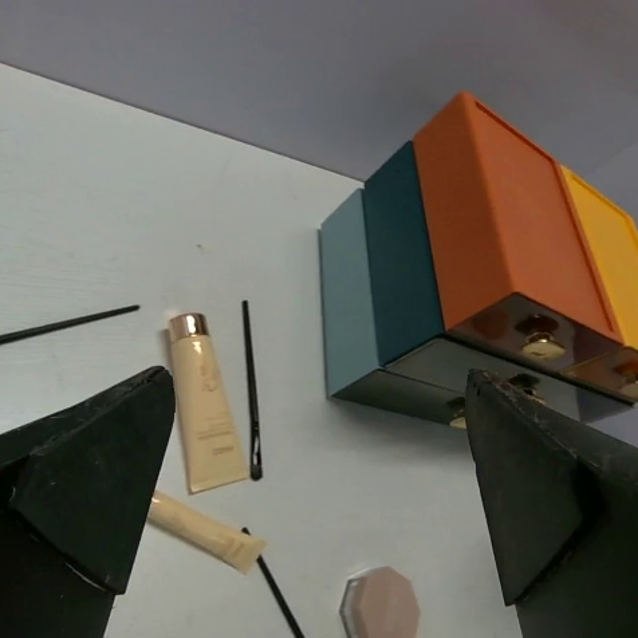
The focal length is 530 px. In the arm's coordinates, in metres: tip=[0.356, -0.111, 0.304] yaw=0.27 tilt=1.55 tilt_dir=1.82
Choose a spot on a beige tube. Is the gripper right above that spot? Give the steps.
Beige tube: pixel (216, 463)
Where the gripper would land: (53, 567)
Gap right in the picture ≈ 0.095 m
Gap up in the picture ≈ 0.091 m
Picture right, in the arm's axes = (cos(yaw), sin(yaw)) = (cos(0.27), sin(0.27)) = (0.964, 0.267)
Picture up, in the arm's axes = (-sin(yaw), cos(yaw)) = (-0.267, 0.964)
Move = gap right · picture right + gap up · picture up = 0.095 · (0.964, 0.267) + 0.091 · (-0.267, 0.964) = (0.067, 0.113) m
Goal = tip + move = (0.356, -0.111) + (0.067, 0.113) = (0.423, 0.002) m
Length of the move = √(0.067² + 0.113²) = 0.131 m
Lined up (within 0.02 m)? 0.131 ≥ 0.02, so no
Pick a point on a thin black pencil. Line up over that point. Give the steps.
Thin black pencil: pixel (2, 339)
Where the gripper would land: (53, 567)
Gap right in the picture ≈ -0.083 m
Gap up in the picture ≈ 0.140 m
Picture right, in the arm's axes = (cos(yaw), sin(yaw)) = (cos(0.27), sin(0.27)) = (0.964, 0.267)
Picture up, in the arm's axes = (-sin(yaw), cos(yaw)) = (-0.267, 0.964)
Move = gap right · picture right + gap up · picture up = -0.083 · (0.964, 0.267) + 0.140 · (-0.267, 0.964) = (-0.117, 0.113) m
Goal = tip + move = (0.356, -0.111) + (-0.117, 0.113) = (0.239, 0.002) m
Length of the move = √((-0.117)² + 0.113²) = 0.163 m
Already lined up (within 0.02 m)? 0.163 ≥ 0.02, so no
